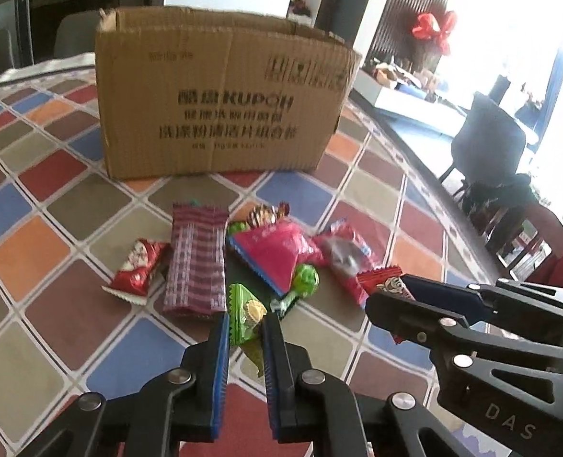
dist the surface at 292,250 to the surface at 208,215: 72 millimetres
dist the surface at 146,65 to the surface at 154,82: 16 millimetres
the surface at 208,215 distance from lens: 228 millimetres
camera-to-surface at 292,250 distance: 214 millimetres
